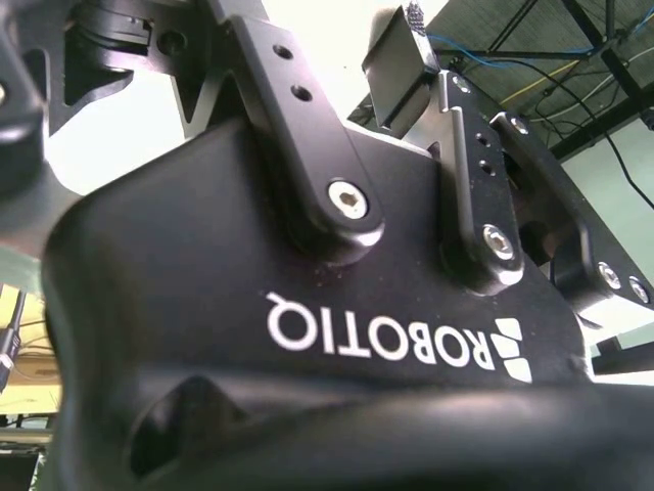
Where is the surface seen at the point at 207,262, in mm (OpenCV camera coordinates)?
(-18, 3, 64)

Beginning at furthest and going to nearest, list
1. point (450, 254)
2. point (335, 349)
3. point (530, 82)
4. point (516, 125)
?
point (530, 82) → point (516, 125) → point (450, 254) → point (335, 349)

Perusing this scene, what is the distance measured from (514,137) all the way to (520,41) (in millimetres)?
1308

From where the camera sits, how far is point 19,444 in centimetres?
327.0

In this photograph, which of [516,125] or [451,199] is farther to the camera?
[516,125]

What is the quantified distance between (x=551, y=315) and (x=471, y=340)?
1.20 inches

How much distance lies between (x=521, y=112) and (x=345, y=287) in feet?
5.389

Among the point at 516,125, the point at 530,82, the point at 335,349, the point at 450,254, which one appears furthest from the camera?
the point at 530,82

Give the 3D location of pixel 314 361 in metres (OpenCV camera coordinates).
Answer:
(-0.002, 0.018, 0.062)

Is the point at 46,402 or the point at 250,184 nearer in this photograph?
the point at 250,184

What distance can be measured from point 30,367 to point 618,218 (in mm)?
2107

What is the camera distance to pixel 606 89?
138.7 cm

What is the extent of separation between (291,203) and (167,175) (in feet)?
0.072

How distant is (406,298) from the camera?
78 mm

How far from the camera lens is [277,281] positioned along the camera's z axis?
67mm

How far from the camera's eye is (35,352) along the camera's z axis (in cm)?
134.4

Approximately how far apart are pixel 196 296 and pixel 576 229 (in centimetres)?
11.2

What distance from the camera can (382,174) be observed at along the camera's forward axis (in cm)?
9.6

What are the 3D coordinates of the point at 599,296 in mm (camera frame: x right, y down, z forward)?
(75, 14, 109)

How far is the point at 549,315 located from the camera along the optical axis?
97 millimetres

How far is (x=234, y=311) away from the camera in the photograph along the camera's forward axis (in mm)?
61

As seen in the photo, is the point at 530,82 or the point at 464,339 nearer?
the point at 464,339

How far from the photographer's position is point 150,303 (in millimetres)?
56
